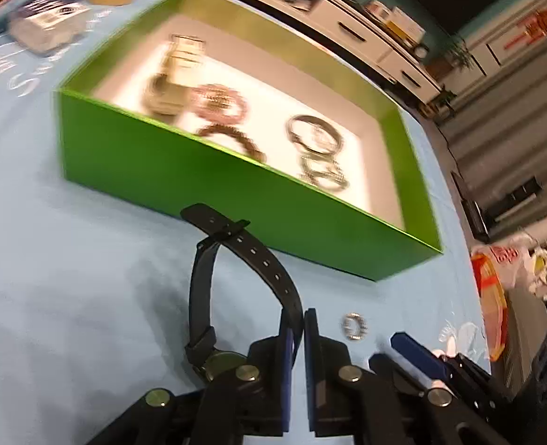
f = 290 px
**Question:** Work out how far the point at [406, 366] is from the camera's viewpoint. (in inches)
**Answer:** 8.8 in

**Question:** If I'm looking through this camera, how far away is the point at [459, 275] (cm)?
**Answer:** 37.1 cm

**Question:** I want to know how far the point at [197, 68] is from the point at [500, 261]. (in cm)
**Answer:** 123.8 cm

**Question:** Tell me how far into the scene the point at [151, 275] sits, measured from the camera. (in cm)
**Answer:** 15.8 cm

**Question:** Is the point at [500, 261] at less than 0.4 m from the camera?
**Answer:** Nope

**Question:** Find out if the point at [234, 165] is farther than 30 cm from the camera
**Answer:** Nope

